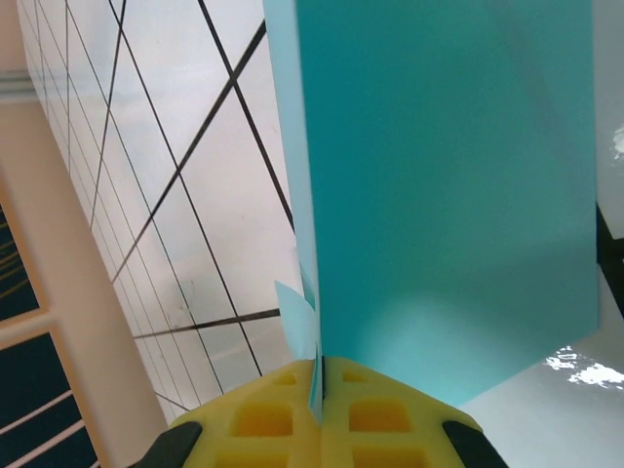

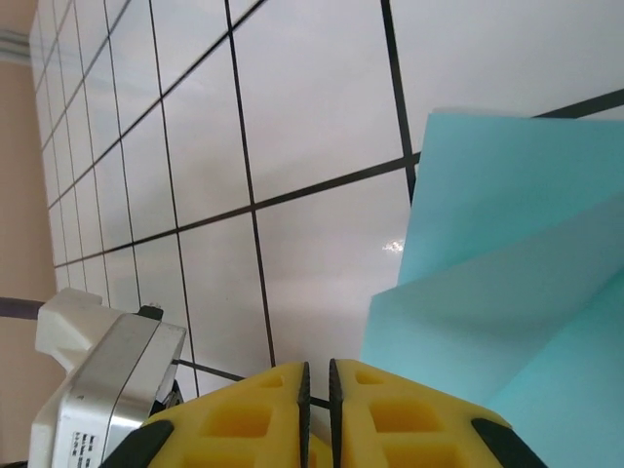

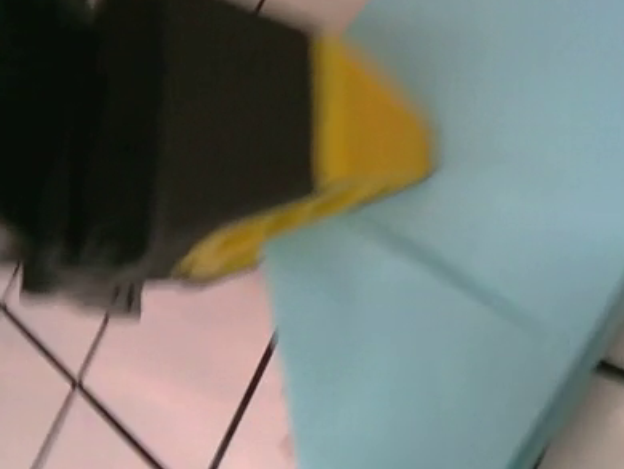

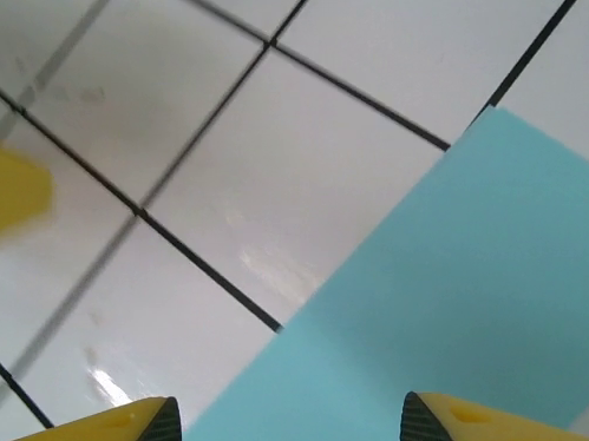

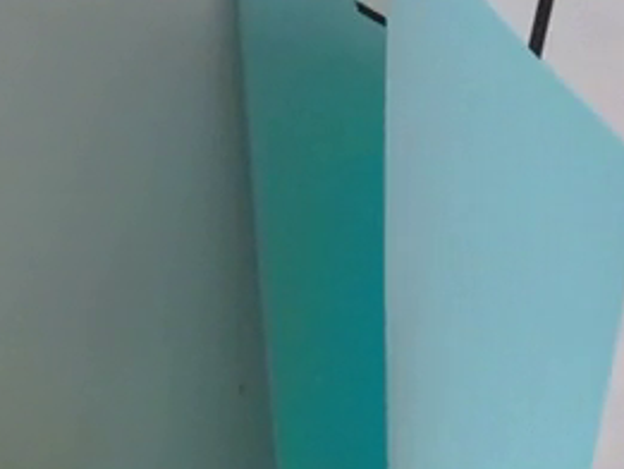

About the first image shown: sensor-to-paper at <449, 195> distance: 3.7 inches
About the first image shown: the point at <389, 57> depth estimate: 3.8 inches
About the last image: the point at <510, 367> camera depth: 5.9 inches
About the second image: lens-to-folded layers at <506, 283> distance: 4.5 inches
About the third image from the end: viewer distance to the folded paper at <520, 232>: 5.8 inches
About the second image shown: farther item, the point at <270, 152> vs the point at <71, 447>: the point at <270, 152>
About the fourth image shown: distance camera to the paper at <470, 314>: 6.9 inches
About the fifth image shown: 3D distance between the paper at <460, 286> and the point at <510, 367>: 0.8 inches
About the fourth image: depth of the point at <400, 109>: 7.9 inches
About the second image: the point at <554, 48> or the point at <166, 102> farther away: the point at <166, 102>
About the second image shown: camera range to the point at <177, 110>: 10.6 inches
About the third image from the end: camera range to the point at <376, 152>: 5.6 inches
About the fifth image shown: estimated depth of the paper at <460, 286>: 5.5 inches
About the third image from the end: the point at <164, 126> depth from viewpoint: 5.1 inches
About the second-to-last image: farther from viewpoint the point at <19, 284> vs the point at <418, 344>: the point at <19, 284>
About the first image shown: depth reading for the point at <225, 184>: 7.7 inches
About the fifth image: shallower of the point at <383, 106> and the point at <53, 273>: the point at <53, 273>
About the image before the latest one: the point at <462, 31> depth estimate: 8.0 inches
